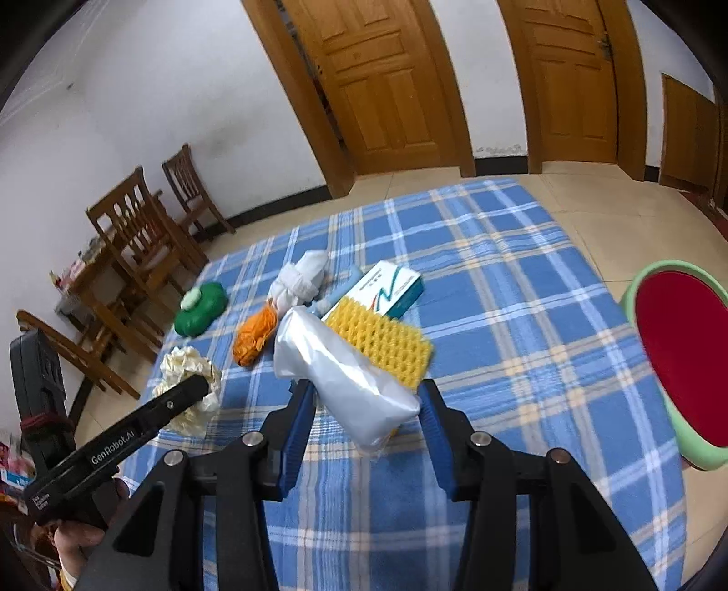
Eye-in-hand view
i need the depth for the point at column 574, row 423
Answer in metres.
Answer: Roughly 0.132 metres from the viewpoint.
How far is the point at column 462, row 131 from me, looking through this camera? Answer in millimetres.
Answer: The point at column 462, row 131 sits about 1291 millimetres away.
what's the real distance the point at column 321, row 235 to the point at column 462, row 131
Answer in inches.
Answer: About 57.3 inches.
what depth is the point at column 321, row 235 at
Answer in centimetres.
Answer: Roughly 38.6 centimetres.
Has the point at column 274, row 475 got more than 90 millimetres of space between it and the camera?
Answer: Nope.
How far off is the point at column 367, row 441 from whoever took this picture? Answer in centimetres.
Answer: Somewhere near 11.0 centimetres.
